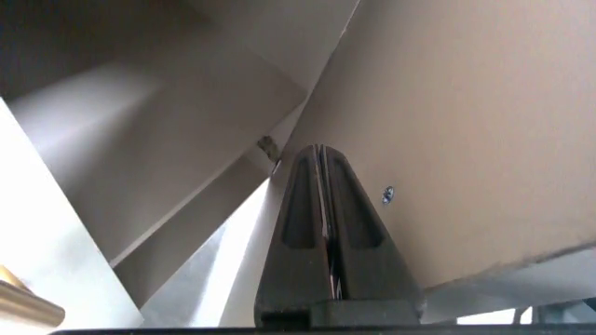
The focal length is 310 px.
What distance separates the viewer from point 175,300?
687mm
